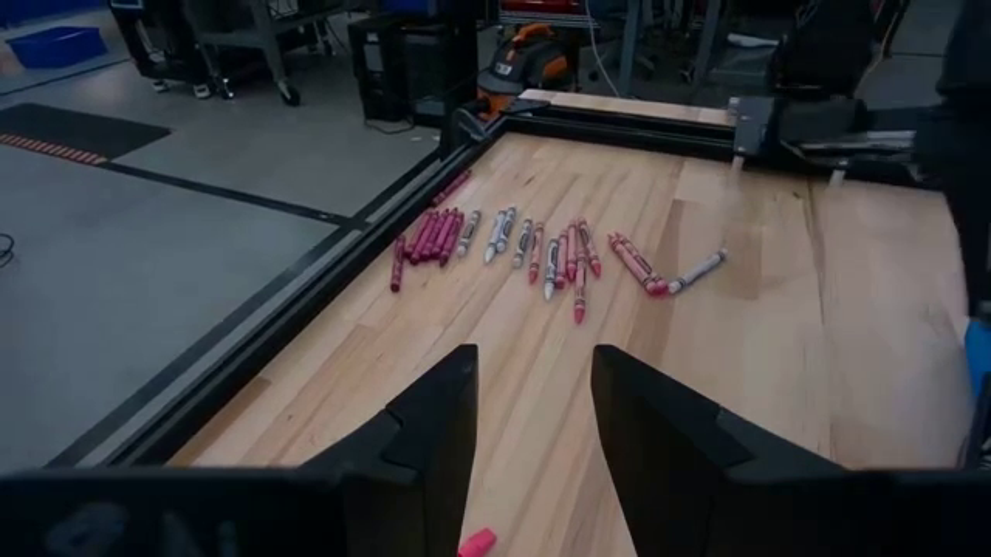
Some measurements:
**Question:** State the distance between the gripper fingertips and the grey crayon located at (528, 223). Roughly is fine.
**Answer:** 42 centimetres.

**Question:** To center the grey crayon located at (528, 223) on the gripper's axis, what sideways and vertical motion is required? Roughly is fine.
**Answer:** 2 centimetres to the right, 6 centimetres down.

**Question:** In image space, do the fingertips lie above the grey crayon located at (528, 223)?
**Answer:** No.

